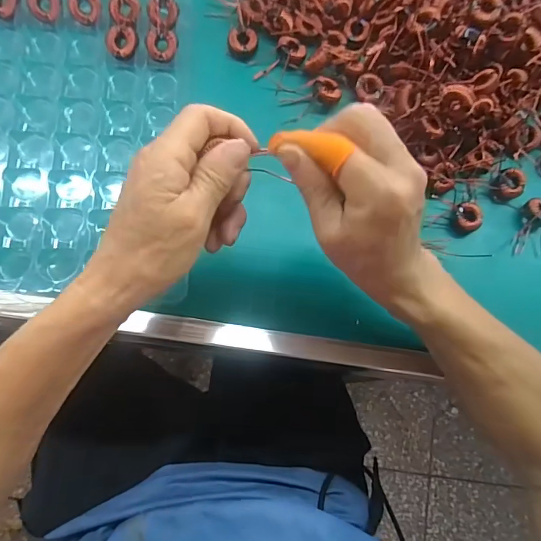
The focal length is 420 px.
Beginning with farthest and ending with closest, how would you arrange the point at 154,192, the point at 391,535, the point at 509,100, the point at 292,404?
the point at 391,535 > the point at 292,404 > the point at 509,100 > the point at 154,192

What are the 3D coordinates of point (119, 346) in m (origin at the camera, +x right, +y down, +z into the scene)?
(-0.176, 0.091, 0.495)

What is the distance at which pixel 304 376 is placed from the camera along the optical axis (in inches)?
18.22

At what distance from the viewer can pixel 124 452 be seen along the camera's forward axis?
18.16 inches

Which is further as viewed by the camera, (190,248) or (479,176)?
(479,176)

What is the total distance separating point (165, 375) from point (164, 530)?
177 mm

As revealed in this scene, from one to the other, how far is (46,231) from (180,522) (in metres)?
0.258

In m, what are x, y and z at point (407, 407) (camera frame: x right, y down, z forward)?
(0.343, 0.343, 1.023)

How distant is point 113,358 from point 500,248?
0.425 m

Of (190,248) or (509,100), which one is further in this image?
(509,100)

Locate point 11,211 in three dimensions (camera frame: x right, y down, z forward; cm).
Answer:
(-20.2, -4.5, 33.9)

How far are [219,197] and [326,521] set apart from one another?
0.229 meters

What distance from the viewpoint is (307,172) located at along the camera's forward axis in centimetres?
24.5

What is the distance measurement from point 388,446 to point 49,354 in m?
0.941

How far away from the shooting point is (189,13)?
404mm

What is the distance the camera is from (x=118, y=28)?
383 mm

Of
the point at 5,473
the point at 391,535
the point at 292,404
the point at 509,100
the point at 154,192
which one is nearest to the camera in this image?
the point at 154,192

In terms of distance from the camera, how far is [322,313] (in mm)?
407

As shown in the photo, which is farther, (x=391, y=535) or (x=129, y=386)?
(x=391, y=535)

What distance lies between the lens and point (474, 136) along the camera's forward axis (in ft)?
1.252

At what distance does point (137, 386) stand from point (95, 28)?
36.0cm

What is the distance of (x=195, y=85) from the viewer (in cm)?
39.1

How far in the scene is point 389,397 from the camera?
1024 mm
